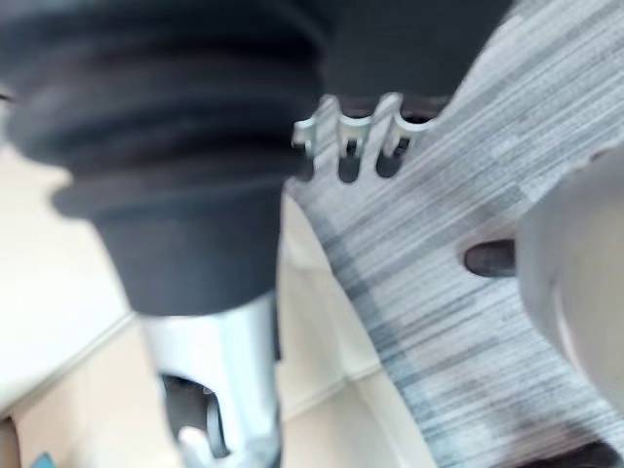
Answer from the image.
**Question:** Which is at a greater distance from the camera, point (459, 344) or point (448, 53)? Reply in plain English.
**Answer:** Point (459, 344) is the more distant one.

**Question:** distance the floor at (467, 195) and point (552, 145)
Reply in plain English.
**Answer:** It's about 15.3cm.

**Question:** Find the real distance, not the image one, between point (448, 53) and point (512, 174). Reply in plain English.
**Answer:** Just about 58.3cm.

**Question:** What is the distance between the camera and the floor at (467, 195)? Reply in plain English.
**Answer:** That's 56.8cm.

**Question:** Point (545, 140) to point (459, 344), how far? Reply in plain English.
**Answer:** They're about 39.8cm apart.

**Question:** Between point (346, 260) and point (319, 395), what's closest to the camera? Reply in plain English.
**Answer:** Point (319, 395) sits closer.

